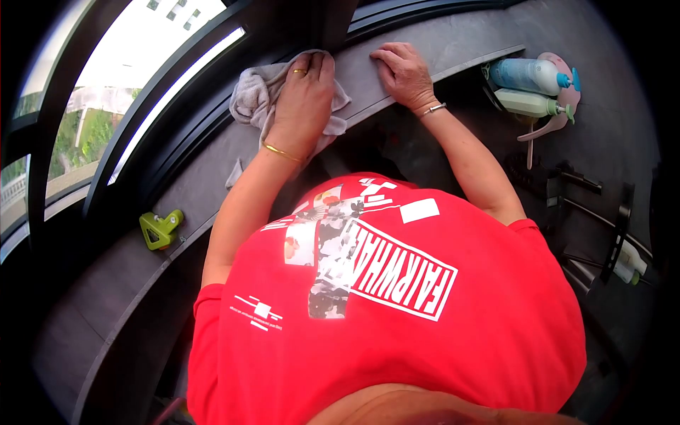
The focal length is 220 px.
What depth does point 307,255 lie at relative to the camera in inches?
7.78

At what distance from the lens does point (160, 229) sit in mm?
359

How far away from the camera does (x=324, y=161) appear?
48.19 inches

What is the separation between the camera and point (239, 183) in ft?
0.942

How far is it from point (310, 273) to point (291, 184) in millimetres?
1161

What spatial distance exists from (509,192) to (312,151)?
326 mm

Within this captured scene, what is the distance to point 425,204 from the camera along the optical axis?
0.643 feet

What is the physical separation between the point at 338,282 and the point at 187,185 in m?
0.361

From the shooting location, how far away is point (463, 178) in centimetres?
30.0

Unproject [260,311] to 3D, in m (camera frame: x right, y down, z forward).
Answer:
(-0.061, 0.080, 0.170)

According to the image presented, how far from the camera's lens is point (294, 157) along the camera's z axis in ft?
0.956

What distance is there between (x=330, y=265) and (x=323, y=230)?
33mm

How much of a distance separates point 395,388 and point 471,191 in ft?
0.982

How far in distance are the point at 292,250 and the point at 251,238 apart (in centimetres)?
5.6

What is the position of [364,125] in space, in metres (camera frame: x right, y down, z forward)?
(0.181, -0.504, 1.109)

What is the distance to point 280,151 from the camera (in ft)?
0.918

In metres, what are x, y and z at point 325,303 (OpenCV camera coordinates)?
(-0.004, 0.063, 0.154)

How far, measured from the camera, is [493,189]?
253 mm
